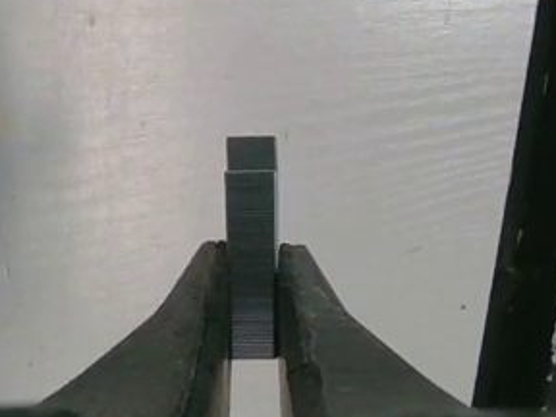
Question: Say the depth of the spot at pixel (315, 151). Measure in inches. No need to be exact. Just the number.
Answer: 8

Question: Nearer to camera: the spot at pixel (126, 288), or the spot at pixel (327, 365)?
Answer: spot at pixel (327, 365)

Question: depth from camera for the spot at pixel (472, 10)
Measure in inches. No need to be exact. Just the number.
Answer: 9

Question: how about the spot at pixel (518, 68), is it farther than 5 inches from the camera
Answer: Yes.

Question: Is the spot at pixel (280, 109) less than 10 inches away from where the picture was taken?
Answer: Yes.

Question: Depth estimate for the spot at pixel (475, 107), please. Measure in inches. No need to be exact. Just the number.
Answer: 9

